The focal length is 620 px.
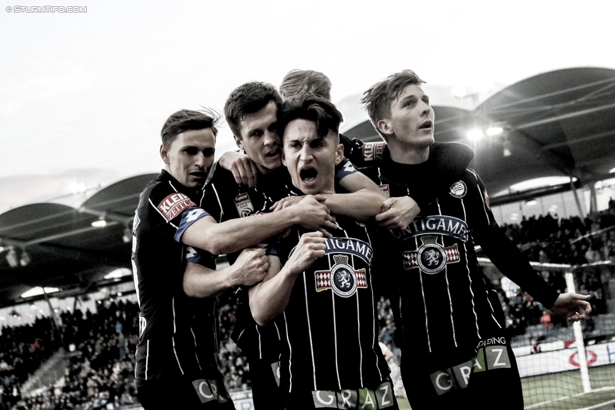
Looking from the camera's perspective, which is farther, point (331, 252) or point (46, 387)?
point (46, 387)

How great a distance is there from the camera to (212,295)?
2.96 metres

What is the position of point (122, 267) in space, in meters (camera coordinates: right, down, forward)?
(-8.67, 2.92, 28.91)

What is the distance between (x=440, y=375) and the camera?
3113mm

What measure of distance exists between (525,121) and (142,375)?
15503 mm

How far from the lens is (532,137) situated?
18.3 metres

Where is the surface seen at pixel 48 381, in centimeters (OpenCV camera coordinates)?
(-1097, 751, 2617)

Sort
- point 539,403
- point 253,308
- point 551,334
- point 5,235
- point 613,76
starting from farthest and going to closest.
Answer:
point 5,235
point 551,334
point 613,76
point 539,403
point 253,308

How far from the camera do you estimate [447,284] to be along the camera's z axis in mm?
3166

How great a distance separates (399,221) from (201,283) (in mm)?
977

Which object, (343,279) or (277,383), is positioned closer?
(343,279)

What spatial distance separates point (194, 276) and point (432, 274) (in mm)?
1205

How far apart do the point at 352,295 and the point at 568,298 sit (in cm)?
153

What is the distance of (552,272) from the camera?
1992 cm

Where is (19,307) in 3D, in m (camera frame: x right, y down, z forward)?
(-14.95, 5.31, 32.06)

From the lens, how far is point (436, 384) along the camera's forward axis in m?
3.11

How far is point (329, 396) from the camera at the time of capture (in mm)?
2479

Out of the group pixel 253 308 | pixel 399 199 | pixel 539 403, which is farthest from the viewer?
pixel 539 403

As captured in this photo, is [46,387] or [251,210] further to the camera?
[46,387]

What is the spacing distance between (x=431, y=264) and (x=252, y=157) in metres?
1.08

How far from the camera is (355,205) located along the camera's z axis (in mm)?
2771

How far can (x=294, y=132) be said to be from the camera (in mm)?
2791

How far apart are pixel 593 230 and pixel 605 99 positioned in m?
7.83
